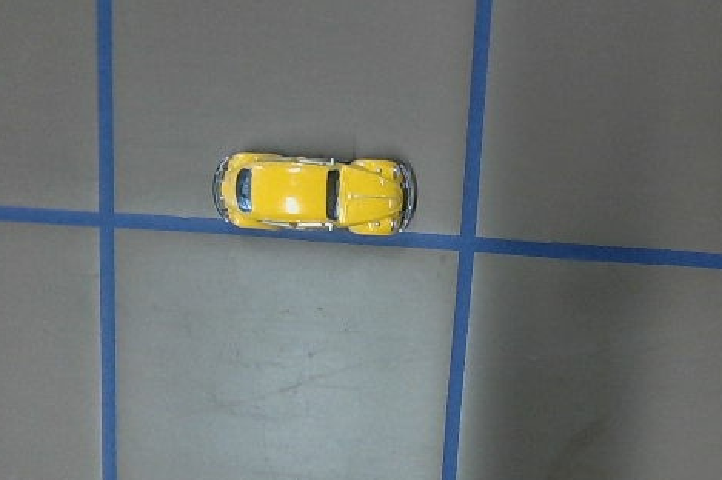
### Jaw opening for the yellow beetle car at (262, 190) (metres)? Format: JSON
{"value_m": 0.042}

